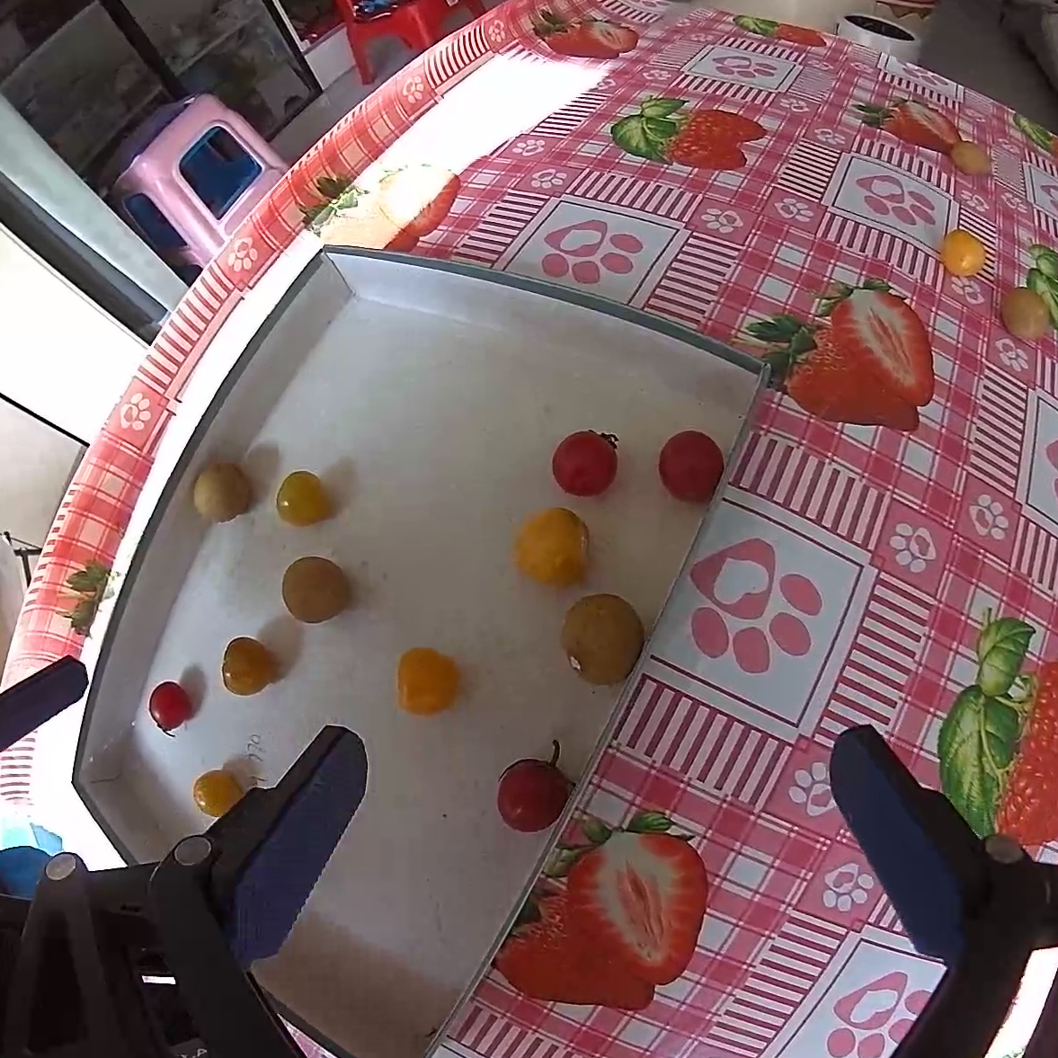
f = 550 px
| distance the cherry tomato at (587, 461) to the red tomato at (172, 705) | 20.5 cm |
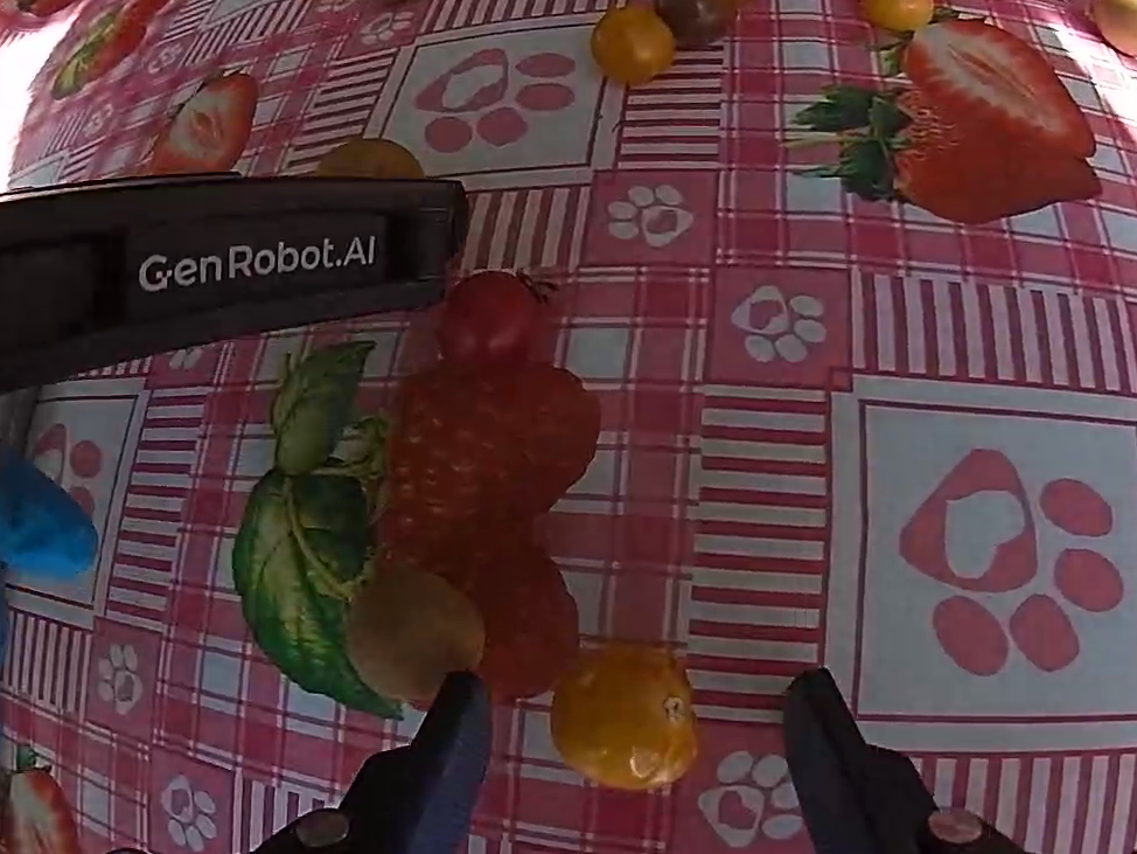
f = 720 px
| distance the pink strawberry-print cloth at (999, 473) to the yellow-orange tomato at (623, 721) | 8.7 cm |
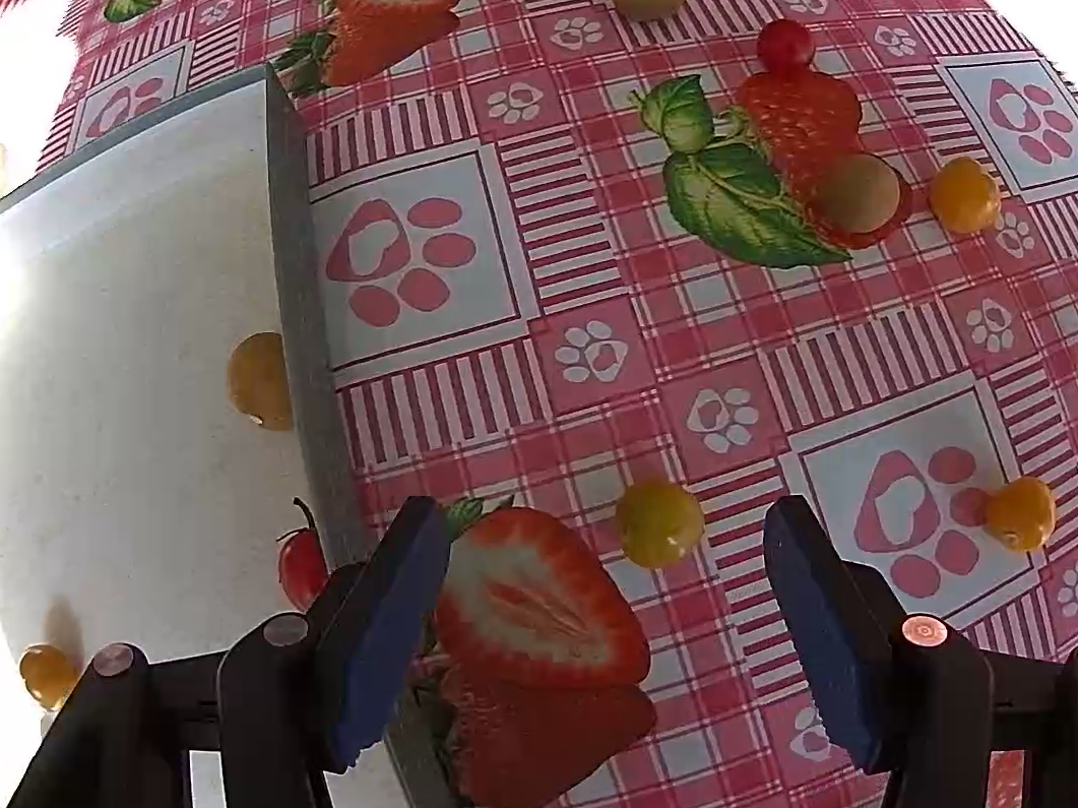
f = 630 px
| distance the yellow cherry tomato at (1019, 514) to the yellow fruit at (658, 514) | 10.5 cm |
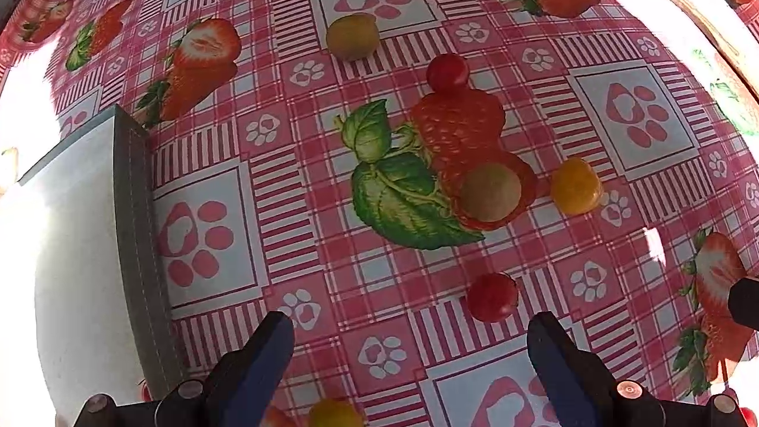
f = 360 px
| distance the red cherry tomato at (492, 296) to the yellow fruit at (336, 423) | 7.9 cm |
